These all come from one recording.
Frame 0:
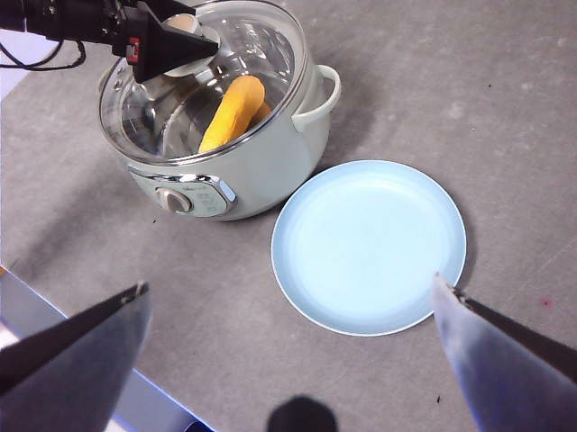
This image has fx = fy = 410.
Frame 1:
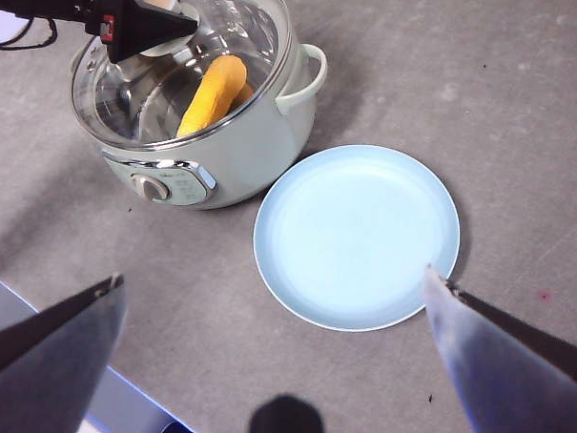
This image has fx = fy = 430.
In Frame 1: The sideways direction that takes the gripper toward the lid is left.
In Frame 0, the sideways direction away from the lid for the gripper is right.
